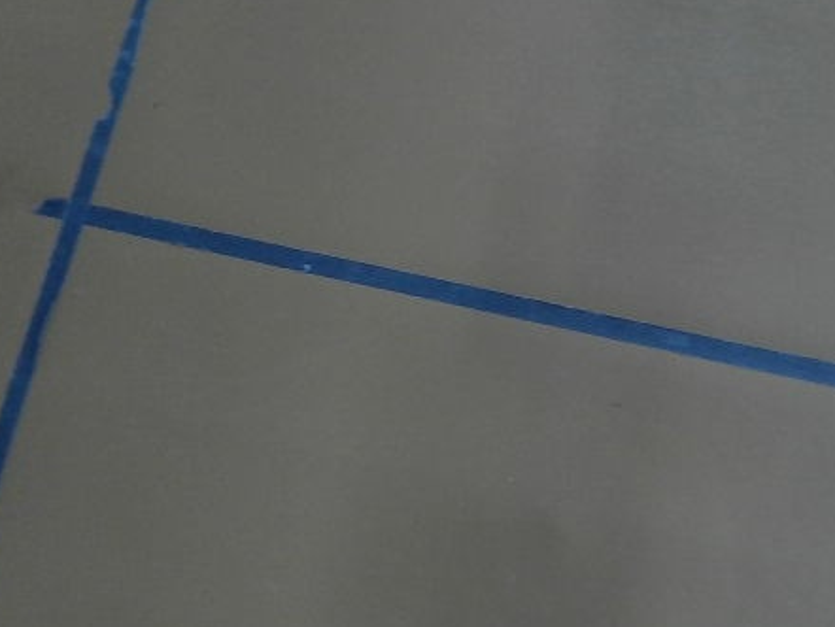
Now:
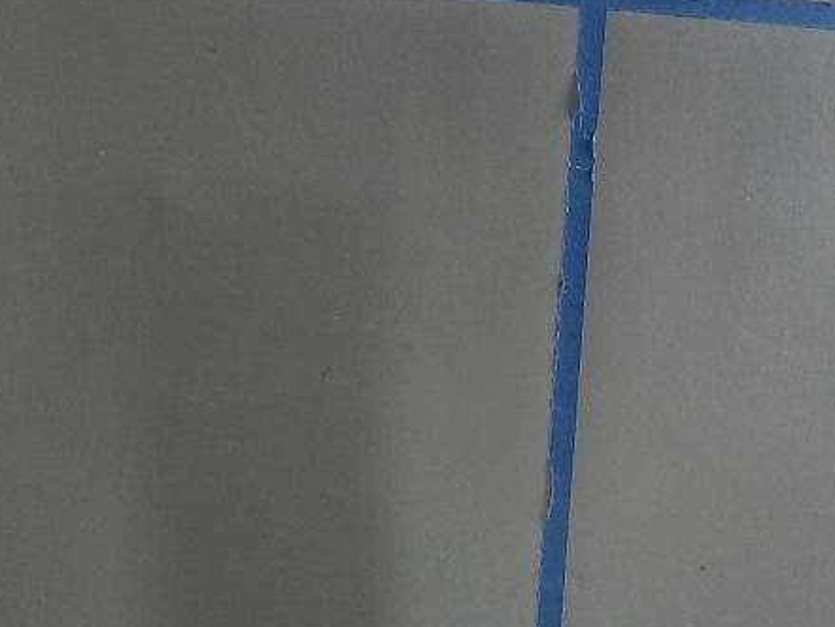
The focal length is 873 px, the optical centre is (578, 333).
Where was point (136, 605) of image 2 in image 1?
out of view
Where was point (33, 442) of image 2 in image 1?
out of view
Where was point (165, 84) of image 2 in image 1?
[572, 429]
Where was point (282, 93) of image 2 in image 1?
[670, 451]
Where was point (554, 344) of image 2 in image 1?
out of view
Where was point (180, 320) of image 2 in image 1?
out of view
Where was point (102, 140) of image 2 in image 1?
[510, 470]
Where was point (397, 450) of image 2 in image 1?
out of view
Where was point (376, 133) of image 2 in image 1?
[749, 498]
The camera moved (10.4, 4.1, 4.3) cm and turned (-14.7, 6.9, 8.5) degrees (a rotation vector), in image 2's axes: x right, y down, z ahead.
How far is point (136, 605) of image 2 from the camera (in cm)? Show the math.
In image 1: out of view, so can't triangulate
Depth by eye ≈ 33.8 cm
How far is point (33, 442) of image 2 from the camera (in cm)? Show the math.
In image 1: out of view, so can't triangulate
Depth by eye ≈ 33.0 cm
